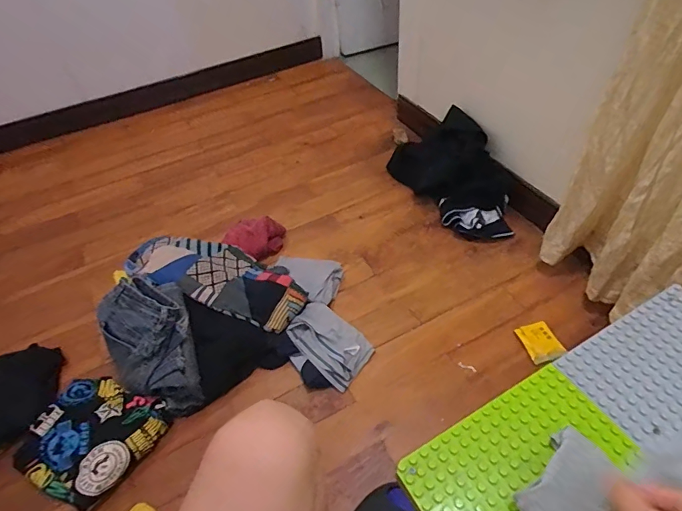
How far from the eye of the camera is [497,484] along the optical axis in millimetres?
496

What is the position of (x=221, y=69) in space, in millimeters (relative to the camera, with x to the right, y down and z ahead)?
(-481, -746, 1760)

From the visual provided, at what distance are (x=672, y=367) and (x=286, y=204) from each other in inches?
39.37

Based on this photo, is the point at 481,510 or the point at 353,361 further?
the point at 353,361

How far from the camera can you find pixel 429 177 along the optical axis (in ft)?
4.15

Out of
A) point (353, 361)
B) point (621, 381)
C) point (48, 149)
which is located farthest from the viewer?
point (48, 149)

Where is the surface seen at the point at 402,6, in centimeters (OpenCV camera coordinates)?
(18.3, -74.5, 131.0)

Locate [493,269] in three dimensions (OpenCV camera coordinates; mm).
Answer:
(385, 36, 1108)

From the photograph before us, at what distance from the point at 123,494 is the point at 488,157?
1149mm

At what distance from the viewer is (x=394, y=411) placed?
2.872 feet

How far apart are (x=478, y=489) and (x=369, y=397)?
0.41 meters

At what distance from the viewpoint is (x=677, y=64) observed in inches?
27.50

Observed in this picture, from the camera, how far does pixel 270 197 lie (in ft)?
4.47

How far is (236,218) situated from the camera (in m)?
1.31

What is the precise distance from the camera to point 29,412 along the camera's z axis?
0.98 m

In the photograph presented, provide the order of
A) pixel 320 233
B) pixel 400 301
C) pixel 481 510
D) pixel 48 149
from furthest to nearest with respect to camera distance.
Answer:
pixel 48 149
pixel 320 233
pixel 400 301
pixel 481 510

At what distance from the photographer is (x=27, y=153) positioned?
1.63m

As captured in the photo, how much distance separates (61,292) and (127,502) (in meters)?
0.63

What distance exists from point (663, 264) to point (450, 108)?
69.6 cm

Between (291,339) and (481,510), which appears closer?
(481,510)

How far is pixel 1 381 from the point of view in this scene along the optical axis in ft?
3.22

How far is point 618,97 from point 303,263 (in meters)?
0.75
